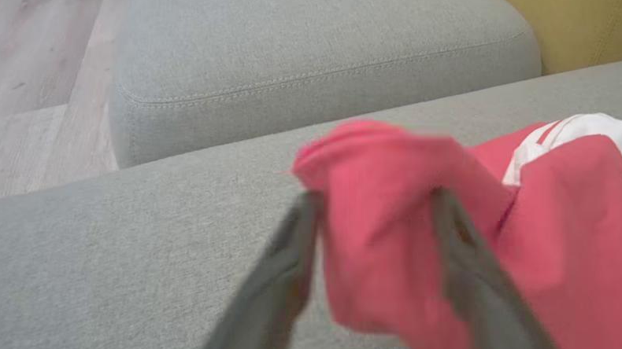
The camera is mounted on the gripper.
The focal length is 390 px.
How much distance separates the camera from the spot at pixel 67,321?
Somewhere near 20.8 cm.

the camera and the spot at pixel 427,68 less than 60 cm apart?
yep

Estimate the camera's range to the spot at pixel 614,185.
Maybe 14.6 cm.

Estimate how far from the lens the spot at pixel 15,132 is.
Close to 99.6 cm.

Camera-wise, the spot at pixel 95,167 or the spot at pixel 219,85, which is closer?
Going with the spot at pixel 219,85.

